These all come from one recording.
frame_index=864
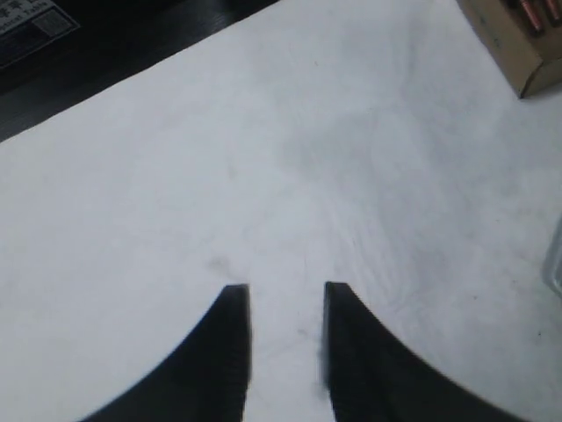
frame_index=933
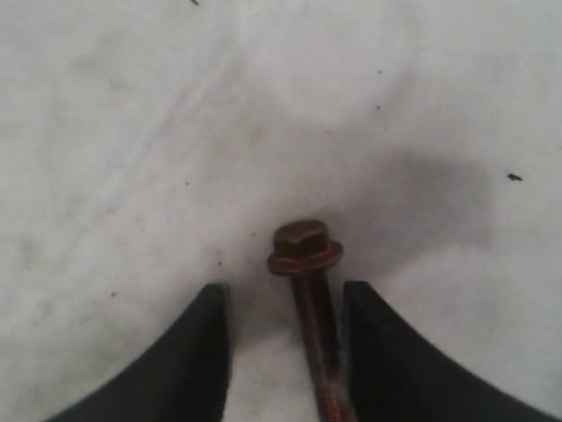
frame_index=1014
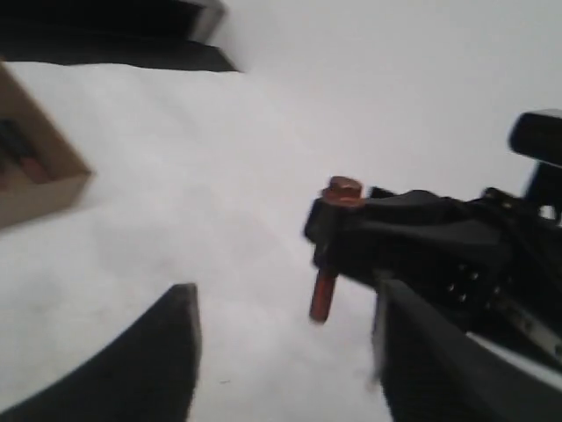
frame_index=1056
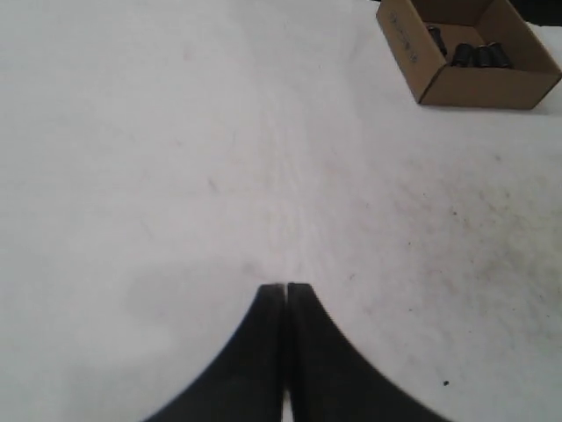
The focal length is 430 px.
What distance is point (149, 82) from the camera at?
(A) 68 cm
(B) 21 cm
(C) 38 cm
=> (C) 38 cm
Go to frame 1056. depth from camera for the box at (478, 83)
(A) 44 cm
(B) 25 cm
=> (A) 44 cm
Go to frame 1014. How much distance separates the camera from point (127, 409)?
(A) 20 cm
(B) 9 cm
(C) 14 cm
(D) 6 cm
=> (D) 6 cm
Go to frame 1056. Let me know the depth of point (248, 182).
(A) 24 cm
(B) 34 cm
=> (B) 34 cm
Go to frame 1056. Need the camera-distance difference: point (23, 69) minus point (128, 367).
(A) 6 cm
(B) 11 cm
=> (B) 11 cm
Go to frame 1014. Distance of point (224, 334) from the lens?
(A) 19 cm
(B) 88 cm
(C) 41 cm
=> (C) 41 cm
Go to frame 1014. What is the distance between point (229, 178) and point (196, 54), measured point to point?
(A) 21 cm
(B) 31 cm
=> (B) 31 cm
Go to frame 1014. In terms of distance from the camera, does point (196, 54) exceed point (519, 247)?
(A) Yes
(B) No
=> (A) Yes
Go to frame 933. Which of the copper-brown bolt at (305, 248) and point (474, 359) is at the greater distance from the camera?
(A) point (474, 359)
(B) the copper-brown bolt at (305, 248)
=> (A) point (474, 359)
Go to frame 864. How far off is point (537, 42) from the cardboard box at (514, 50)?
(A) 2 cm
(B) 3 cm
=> (B) 3 cm
